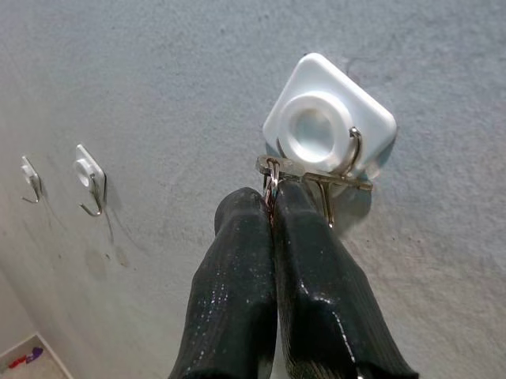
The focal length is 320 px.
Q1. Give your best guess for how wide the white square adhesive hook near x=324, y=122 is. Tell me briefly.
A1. 4.2 centimetres, roughly.

